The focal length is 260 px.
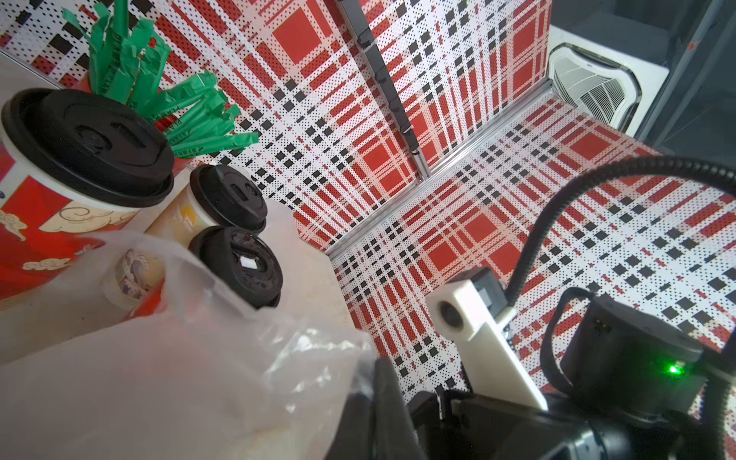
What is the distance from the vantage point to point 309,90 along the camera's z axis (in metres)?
0.593

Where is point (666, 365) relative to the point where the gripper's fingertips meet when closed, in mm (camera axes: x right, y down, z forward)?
(172, 25, 55)

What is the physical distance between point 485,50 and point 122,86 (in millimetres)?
783

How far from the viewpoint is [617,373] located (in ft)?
0.547

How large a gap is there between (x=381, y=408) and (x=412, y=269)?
2.568ft

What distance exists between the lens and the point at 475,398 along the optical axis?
6.99 inches

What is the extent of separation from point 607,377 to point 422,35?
2.205 feet

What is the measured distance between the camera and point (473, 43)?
67.1cm

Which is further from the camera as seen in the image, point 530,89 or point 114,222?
point 530,89

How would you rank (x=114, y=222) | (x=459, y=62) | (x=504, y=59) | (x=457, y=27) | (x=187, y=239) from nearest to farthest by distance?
1. (x=114, y=222)
2. (x=187, y=239)
3. (x=457, y=27)
4. (x=459, y=62)
5. (x=504, y=59)

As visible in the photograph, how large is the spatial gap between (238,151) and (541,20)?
868mm

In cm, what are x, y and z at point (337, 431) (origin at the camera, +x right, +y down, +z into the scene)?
(-0.8, 4.7, 6.4)

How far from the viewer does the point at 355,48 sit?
22.34 inches

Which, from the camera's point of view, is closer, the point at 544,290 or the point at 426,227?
the point at 544,290

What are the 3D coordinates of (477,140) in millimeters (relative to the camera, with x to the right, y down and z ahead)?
(368, -283, 902)

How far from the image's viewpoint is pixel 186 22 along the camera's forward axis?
43.8 centimetres

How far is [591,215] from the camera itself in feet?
2.213

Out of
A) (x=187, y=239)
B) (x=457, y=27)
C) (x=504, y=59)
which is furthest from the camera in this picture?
(x=504, y=59)

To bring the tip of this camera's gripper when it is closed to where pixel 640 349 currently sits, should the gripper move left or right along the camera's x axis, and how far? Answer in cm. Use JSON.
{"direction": "right", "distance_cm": 16.5}

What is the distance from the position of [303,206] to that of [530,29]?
80.2 centimetres

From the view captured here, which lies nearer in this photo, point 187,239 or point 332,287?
point 187,239

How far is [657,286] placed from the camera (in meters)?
0.564

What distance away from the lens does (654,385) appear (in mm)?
154

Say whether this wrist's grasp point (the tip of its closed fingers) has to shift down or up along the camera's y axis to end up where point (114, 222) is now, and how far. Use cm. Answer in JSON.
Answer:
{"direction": "up", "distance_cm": 5.4}

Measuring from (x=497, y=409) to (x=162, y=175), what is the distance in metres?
0.276

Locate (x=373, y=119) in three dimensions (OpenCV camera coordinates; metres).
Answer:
(0.006, -0.275, 0.707)

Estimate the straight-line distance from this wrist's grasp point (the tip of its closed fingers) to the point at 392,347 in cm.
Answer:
73.3
